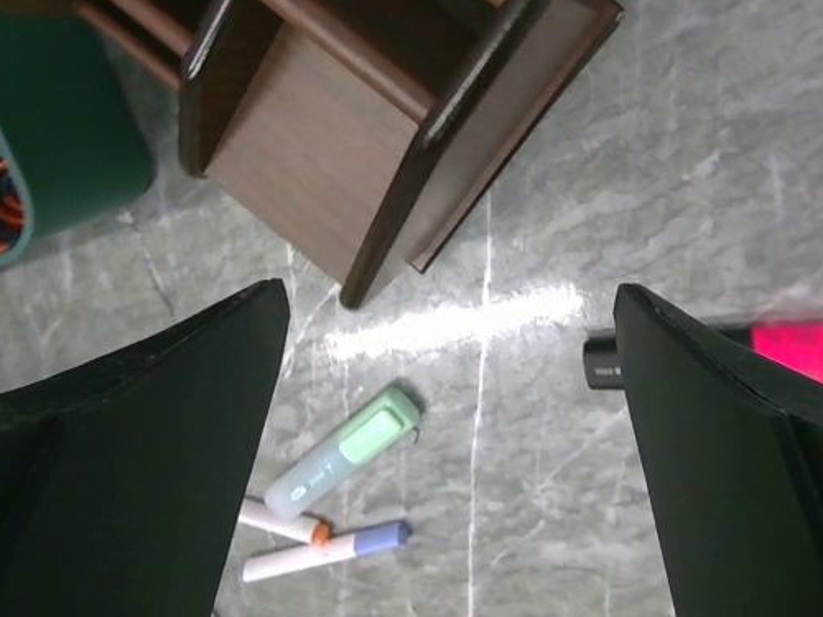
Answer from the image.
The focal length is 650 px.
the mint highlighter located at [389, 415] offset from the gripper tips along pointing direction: 2.1 in
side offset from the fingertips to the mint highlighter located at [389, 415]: 1.4 in to the left
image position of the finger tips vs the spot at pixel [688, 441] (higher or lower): higher
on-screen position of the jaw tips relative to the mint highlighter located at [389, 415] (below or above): above
